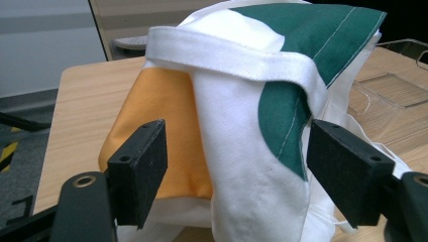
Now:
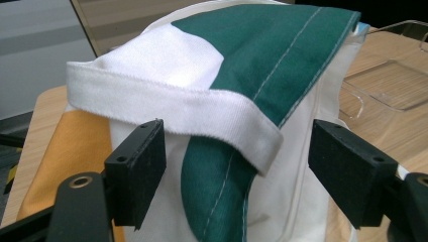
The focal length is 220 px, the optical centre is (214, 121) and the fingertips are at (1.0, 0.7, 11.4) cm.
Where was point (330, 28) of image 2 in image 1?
[366, 21]
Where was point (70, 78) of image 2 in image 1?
[160, 38]
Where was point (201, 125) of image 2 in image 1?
[279, 74]
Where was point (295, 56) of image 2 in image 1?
[339, 38]
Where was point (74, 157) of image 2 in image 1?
[149, 105]
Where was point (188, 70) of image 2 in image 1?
[255, 41]
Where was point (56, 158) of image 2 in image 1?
[136, 104]
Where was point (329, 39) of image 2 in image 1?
[365, 28]
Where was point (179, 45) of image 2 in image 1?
[242, 25]
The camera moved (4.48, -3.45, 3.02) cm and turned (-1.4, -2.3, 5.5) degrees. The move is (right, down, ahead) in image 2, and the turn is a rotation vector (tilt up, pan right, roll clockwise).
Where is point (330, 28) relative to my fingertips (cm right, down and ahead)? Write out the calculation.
Same point in image 1: (366, 21)
Lens distortion: small
Corrected for the turn = (366, 21) rotated by (1.4, 2.3, -5.5) degrees = (370, -4)
Disparity in x = 370 − 330 = 40 px
Pixels from centre = 370 − 214 = 156 px
Depth = (focal length × move right − pixels from centre × move ahead) / disparity = (220 × 4.48 − 156 × 3.02) / 40 = (985.6 − 471.12) / 40 = 514.48 / 40 = 12.9 cm
Right of the camera = (x − centre x) × depth / focal length = (330 − 214) × 12.9 / 220 = 6.8 cm
Down from the camera = (y − centre y) × depth / focal length = (28 − 121) × 12.9 / 220 = -5.5 cm
Offset = (right, down, depth) − fingertips = (6.8, -5.5, 12.9) − (1.0, 0.7, 11.4) = (5.8, -6.2, 1.5) cm
Is that point where the fingertips would close? no
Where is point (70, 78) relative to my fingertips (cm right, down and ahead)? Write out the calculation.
Same point in image 1: (160, 38)
Lens distortion: small
Corrected for the turn = (160, 38) rotated by (1.4, 2.3, -5.5) degrees = (161, 38)
Disparity in x = 161 − 70 = 91 px
Pixels from centre = 161 − 214 = -53 px
Depth = (focal length × move right − pixels from centre × move ahead) / disparity = (220 × 4.48 − (-53) × 3.02) / 91 = (985.6 − (-160.06)) / 91 = 1145.66 / 91 = 12.6 cm
Right of the camera ≈ -8.4 cm
Down from the camera ≈ -2.5 cm
Offset = (right, down, depth) − fingertips = (-8.4, -2.5, 12.6) − (1.0, 0.7, 11.4) = (-9.4, -3.2, 1.2) cm
Is that point where the fingertips would close? no
